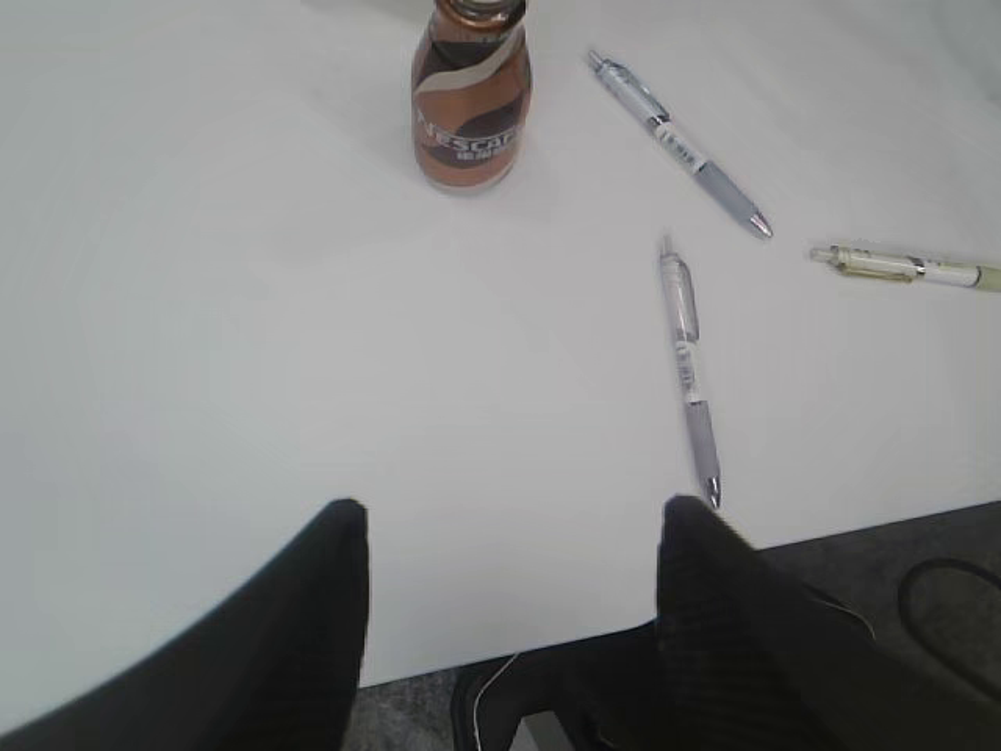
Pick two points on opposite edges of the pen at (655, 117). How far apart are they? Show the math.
True size: about 14.9 cm
Edges: (591, 51), (770, 237)
Size in pixels = sqrt((770 - 591)^2 + (237 - 51)^2) = 258 px
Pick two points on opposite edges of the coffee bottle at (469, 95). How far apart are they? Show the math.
True size: about 5.4 cm
Edges: (413, 95), (530, 95)
Size in pixels = 530 - 413 = 117 px
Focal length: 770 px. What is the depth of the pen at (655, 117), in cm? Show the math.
Distance from the camera = focal length * true size / size in pixels = 770 * 14.9 / 258 = 44.5 cm
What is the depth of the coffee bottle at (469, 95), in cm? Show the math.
Distance from the camera = focal length * true size / size in pixels = 770 * 5.4 / 117 = 35.5 cm
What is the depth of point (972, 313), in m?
0.44
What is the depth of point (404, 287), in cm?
41.1
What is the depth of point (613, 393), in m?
0.41
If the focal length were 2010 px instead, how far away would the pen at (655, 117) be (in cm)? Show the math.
Distance from the camera = focal length * true size / size in pixels = 2010 * 14.9 / 258 = 116.1 cm
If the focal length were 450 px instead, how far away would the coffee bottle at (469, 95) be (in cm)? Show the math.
Distance from the camera = focal length * true size / size in pixels = 450 * 5.4 / 117 = 20.8 cm
